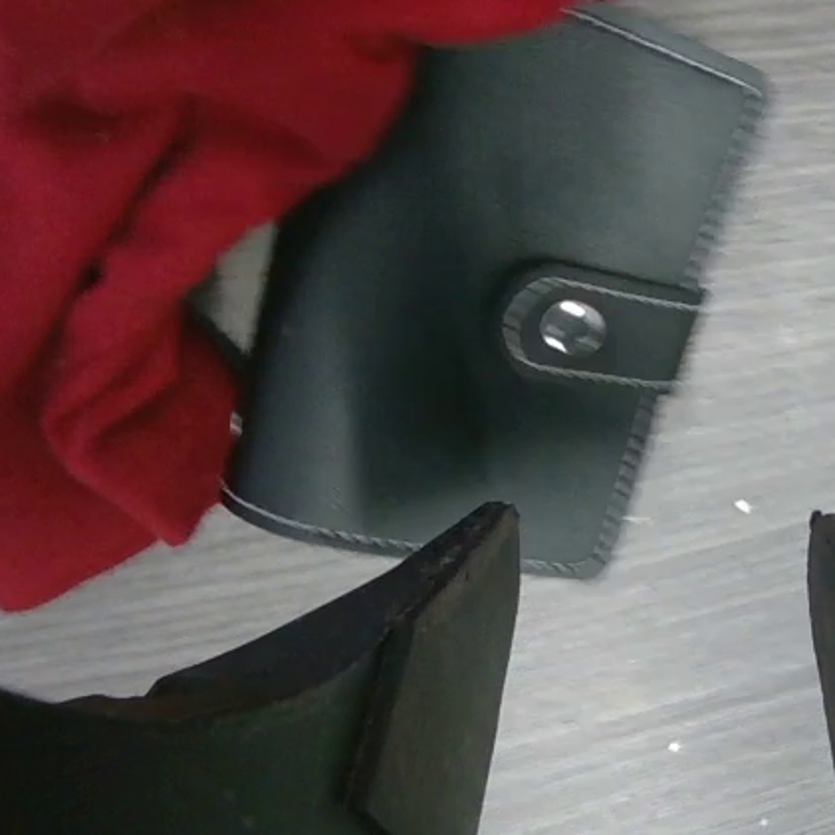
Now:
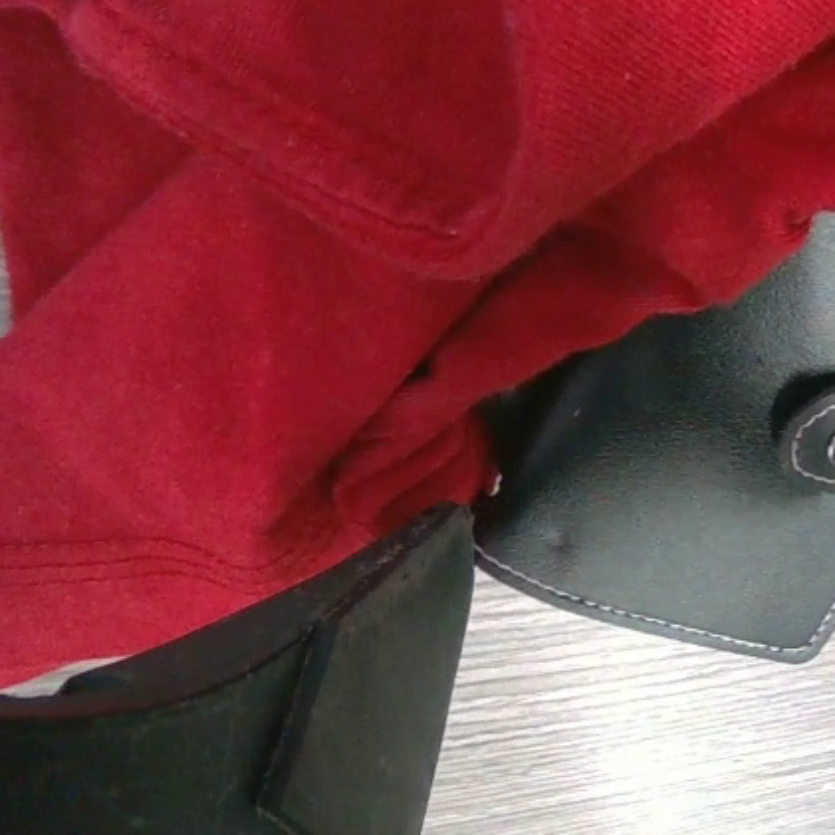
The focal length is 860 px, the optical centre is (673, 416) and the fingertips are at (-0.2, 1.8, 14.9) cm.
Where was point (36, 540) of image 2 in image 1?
out of view
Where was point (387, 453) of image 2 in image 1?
[86, 376]
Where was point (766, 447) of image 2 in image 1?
[486, 340]
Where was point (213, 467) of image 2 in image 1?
out of view
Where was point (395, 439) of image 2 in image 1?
[88, 359]
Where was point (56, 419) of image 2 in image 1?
out of view
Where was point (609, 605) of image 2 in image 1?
[391, 541]
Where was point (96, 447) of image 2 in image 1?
out of view
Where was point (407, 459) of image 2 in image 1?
[112, 384]
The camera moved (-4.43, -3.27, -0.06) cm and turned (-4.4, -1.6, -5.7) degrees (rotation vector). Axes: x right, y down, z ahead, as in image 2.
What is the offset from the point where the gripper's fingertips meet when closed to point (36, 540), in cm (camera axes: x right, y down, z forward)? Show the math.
In image 1: out of view, so can't triangulate
Depth by eye ≈ 13.9 cm
Right of the camera = (x - centre x) * depth / focal length = (36 - 673) * 13.9 / 860 = -10.3 cm
Down from the camera = (y - centre y) * depth / focal length = (540 - 416) * 13.9 / 860 = 2.0 cm
Offset = (right, down, depth) - fingertips = (-10.3, 2.0, 13.9) - (-0.2, 1.8, 14.9) = (-10.1, 0.2, -1.0) cm
Would closing now pinch that exact spot? no
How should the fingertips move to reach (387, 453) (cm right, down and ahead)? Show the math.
In image 1: (86, 376)
Lens distortion: small
Corrected for the turn = (86, 376) rotated by (4.4, 1.6, 5.7) degrees = (125, 254)
Disparity in x = 125 - 387 = -262 px
Pixels from centre = 125 - 673 = -548 px
Depth = (focal length * move right - pixels from centre * move ahead) / disparity = (860 * (-4.43) - (-548) * (-0.06)) / (-262) = (-3809.8 - 32.88) / (-262) = -3842.68 / (-262) = 14.7 cm
Right of the camera = (x - centre x) * depth / focal length = (387 - 673) * 14.7 / 860 = -4.9 cm
Down from the camera = (y - centre y) * depth / focal length = (453 - 416) * 14.7 / 860 = 0.6 cm
Offset = (right, down, depth) - fingertips = (-4.9, 0.6, 14.7) - (-0.2, 1.8, 14.9) = (-4.7, -1.2, -0.2) cm
Would closing now pinch that exact spot? maybe
